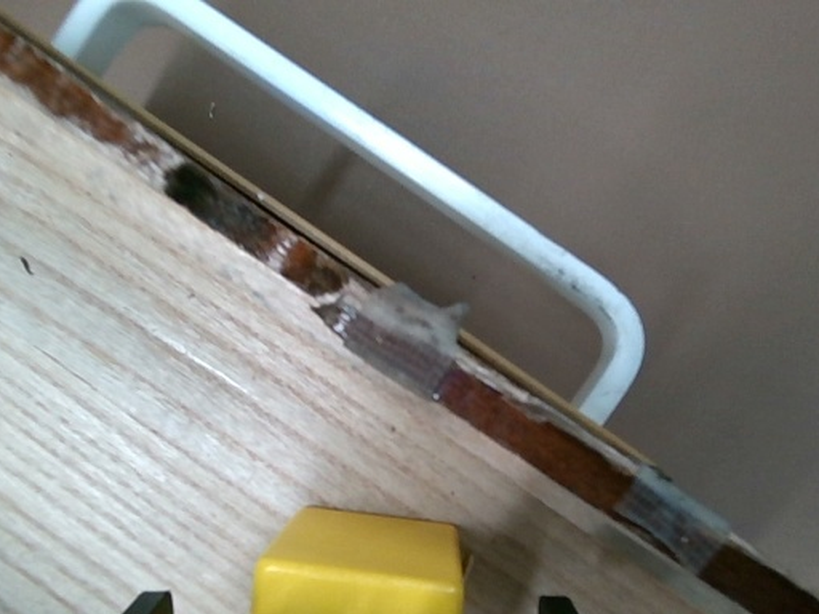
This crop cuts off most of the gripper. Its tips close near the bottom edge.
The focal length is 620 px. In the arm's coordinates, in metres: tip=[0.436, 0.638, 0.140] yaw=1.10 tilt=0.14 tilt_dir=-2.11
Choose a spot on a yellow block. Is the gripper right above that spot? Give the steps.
Yellow block: at (357, 592)
Where the gripper would land: (361, 611)
Gap right in the image ~ 0.003 m
Gap up in the image ~ 0.014 m
Image right, in the arm's axes = (cos(yaw), sin(yaw)) = (cos(1.10), sin(1.10)) = (0.454, 0.891)
Image up, in the arm's axes = (-sin(yaw), cos(yaw)) = (-0.891, 0.454)
Move = gap right * image right + gap up * image up = 0.003 * (0.454, 0.891) + 0.014 * (-0.891, 0.454) = (-0.011, 0.009) m
New position = tip + move = (0.436, 0.638) + (-0.011, 0.009) = (0.425, 0.647) m
Distance to move = sqrt((-0.011)**2 + 0.009**2) = 0.014 m
Lined up (within 0.02 m)? 0.014 < 0.02, so yes
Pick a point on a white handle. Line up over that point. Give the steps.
White handle: at (98, 27)
Where the gripper would land: (361, 611)
Gap right in the image ~ -0.065 m
Gap up in the image ~ 0.151 m
Image right, in the arm's axes = (cos(yaw), sin(yaw)) = (cos(1.10), sin(1.10)) = (0.454, 0.891)
Image up, in the arm's axes = (-sin(yaw), cos(yaw)) = (-0.891, 0.454)
Move = gap right * image right + gap up * image up = -0.065 * (0.454, 0.891) + 0.151 * (-0.891, 0.454) = (-0.164, 0.011) m
New position = tip + move = (0.436, 0.638) + (-0.164, 0.011) = (0.272, 0.649) m
Distance to move = sqrt((-0.164)**2 + 0.011**2) = 0.164 m
Lined up before moving (within 0.02 m)? 0.164 >= 0.02, so no
